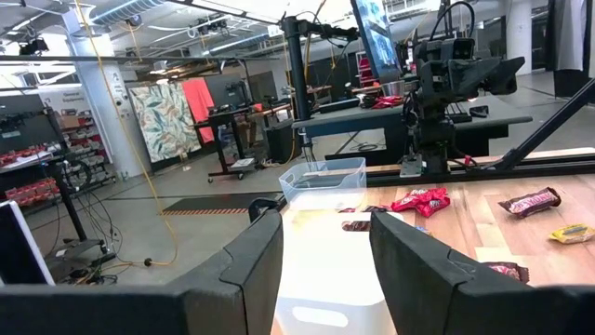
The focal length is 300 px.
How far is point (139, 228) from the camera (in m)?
3.276
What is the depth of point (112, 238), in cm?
309.0
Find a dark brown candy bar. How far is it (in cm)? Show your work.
Pixel: (523, 205)
Endpoints: (507, 211), (558, 195)
Span in pixels = √((558 - 507)² + (211 - 195)²) = 53 px
Actual span ≈ 8.7 cm
Depth = focal length × actual span / span in pixels = 300 × 8.7 / 53 = 49.2 cm
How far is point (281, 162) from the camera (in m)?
4.557
